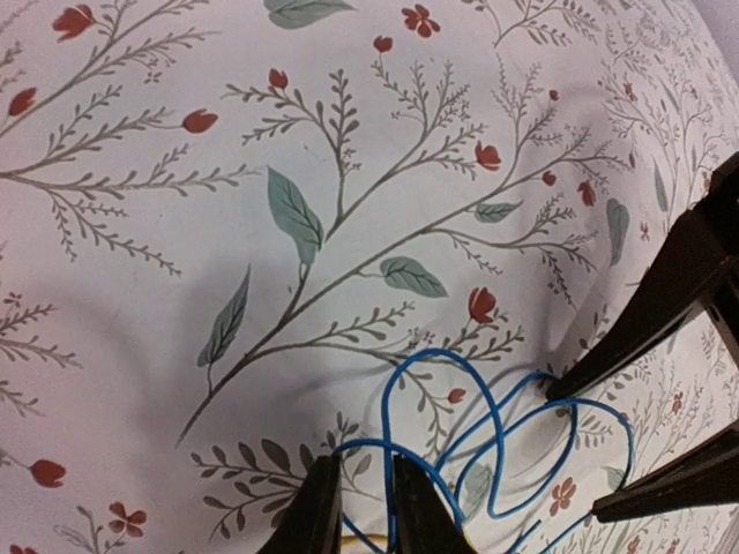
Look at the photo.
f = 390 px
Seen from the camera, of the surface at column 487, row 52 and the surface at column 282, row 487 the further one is the surface at column 487, row 52.
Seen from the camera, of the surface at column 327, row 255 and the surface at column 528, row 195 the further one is the surface at column 528, row 195.
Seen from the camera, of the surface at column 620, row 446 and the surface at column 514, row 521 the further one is the surface at column 620, row 446.
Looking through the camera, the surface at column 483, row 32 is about 0.14 meters away.
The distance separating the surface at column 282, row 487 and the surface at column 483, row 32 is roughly 0.18 meters.
